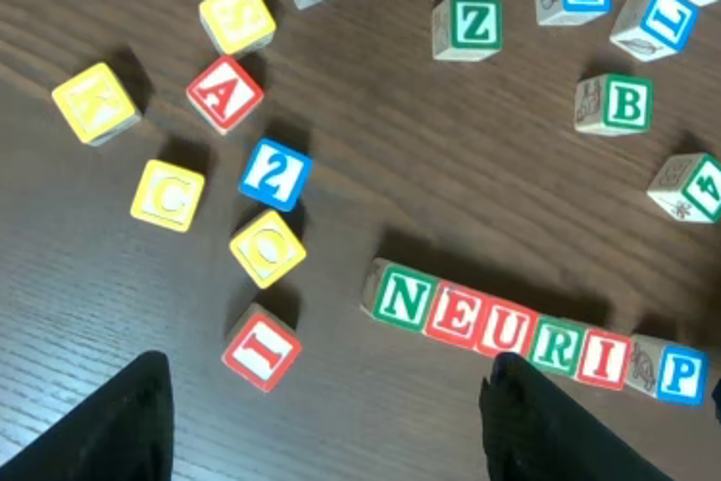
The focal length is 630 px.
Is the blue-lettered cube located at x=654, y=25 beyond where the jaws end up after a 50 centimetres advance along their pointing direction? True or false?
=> False
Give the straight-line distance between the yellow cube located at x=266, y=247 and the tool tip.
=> 22.5 centimetres
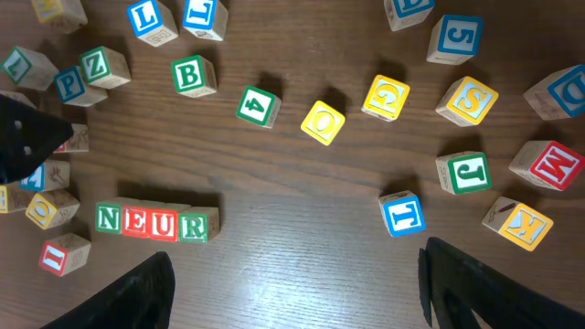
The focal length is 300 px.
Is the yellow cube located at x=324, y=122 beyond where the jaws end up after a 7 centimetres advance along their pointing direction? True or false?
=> True
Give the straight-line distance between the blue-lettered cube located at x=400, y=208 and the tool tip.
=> 18.3 centimetres
